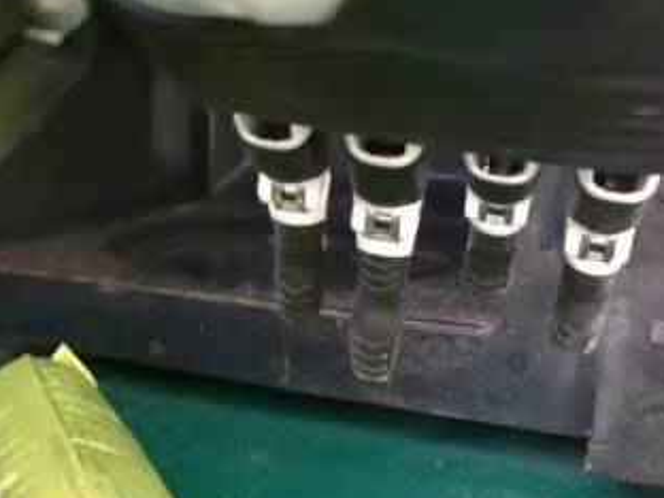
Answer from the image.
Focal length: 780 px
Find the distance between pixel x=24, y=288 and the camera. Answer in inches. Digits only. 12.7
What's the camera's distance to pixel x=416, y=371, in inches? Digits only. 10.1
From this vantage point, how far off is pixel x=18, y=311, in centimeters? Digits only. 32.4
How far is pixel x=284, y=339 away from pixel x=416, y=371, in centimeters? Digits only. 5.1
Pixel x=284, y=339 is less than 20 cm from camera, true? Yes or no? no
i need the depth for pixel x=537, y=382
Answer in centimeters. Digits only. 23.8
